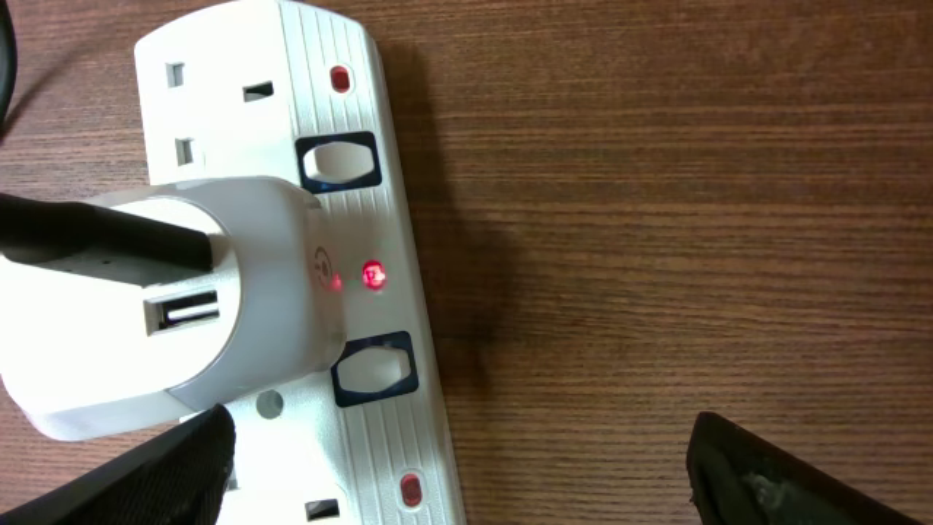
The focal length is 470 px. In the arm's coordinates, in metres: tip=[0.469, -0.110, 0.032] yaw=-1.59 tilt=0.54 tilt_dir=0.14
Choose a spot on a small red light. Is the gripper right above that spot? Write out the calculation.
Small red light: pixel (373, 270)
Spot straight below the gripper: (474, 398)
Gap right in the picture ≈ -0.025 m
Gap up in the picture ≈ 0.035 m
Picture right, in the arm's axes = (cos(yaw), sin(yaw)) = (cos(-1.59), sin(-1.59)) = (-0.019, -1.000)
Picture up, in the arm's axes = (-sin(yaw), cos(yaw)) = (1.000, -0.019)
Move = gap right × picture right + gap up × picture up = -0.025 × (-0.019, -1.000) + 0.035 × (1.000, -0.019) = (0.035, 0.024) m
New position = tip + move = (0.469, -0.110) + (0.035, 0.024) = (0.504, -0.086) m
Distance to move = √(0.035² + 0.024²) = 0.042 m
Lined up (within 0.02 m)? 0.042 ≥ 0.02, so no
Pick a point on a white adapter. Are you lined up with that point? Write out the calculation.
White adapter: pixel (127, 355)
Spot straight below the gripper: (474, 398)
Gap right in the picture ≈ -0.061 m
Gap up in the picture ≈ 0.016 m
Picture right, in the arm's axes = (cos(yaw), sin(yaw)) = (cos(-1.59), sin(-1.59)) = (-0.019, -1.000)
Picture up, in the arm's axes = (-sin(yaw), cos(yaw)) = (1.000, -0.019)
Move = gap right × picture right + gap up × picture up = -0.061 × (-0.019, -1.000) + 0.016 × (1.000, -0.019) = (0.017, 0.061) m
New position = tip + move = (0.469, -0.110) + (0.017, 0.061) = (0.486, -0.049) m
Distance to move = √(0.017² + 0.061²) = 0.063 m
Lined up (within 0.02 m)? 0.063 ≥ 0.02, so no
